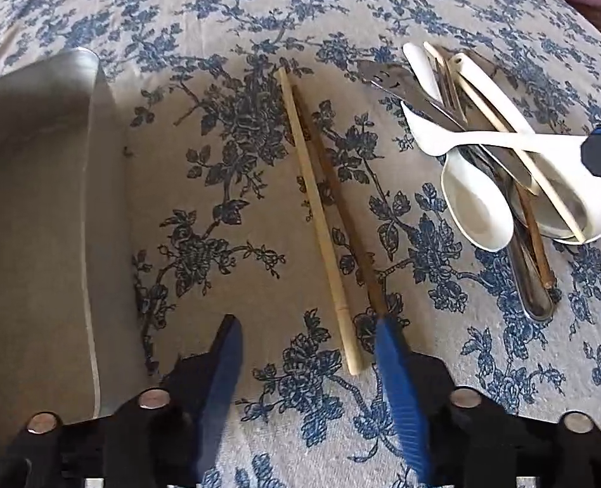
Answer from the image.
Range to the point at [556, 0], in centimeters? 36.3 centimeters
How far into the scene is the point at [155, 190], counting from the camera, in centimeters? 19.6 centimeters
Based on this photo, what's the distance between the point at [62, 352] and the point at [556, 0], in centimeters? 62.6 centimeters
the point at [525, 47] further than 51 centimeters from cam no
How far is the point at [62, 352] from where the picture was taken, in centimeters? 15.3 centimeters
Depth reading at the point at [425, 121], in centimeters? 19.7 centimeters
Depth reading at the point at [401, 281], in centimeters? 17.6 centimeters
